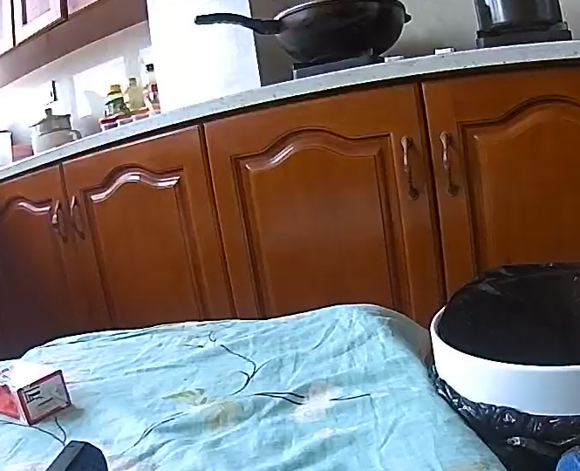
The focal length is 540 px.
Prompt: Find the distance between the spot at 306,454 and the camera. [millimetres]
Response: 274 mm

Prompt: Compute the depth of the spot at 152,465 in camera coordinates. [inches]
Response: 11.4 in

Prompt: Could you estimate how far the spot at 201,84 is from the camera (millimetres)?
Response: 1428 mm

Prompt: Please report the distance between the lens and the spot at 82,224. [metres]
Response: 1.308 m

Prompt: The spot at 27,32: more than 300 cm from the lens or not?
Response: no

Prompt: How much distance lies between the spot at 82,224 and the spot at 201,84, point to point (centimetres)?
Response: 49.3 cm

